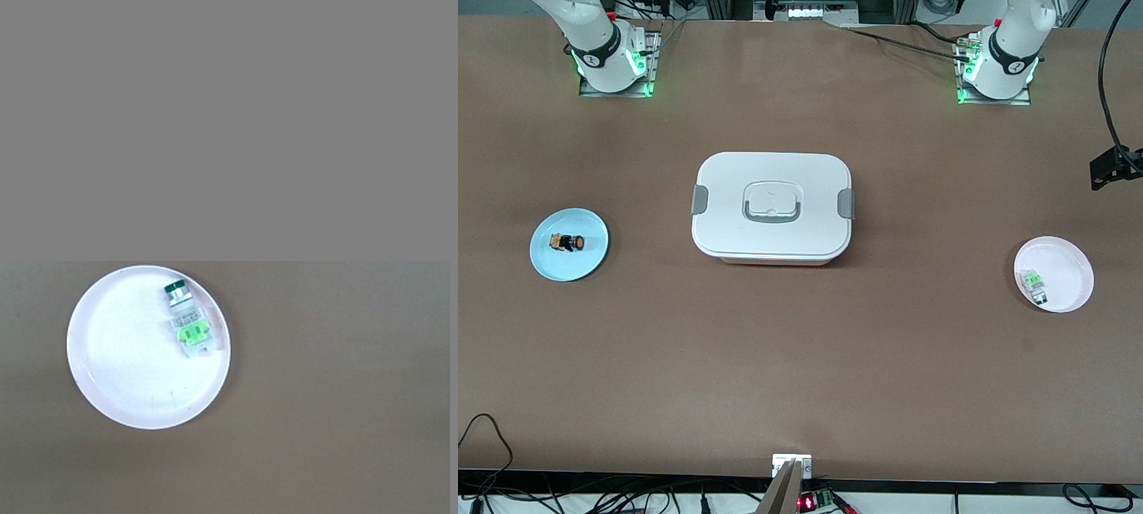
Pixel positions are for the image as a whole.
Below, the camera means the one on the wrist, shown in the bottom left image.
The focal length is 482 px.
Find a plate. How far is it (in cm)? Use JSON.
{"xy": [124, 372], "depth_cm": 56.2}
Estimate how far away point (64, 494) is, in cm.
60.3
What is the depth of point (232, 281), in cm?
53.5
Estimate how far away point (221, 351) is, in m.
0.542
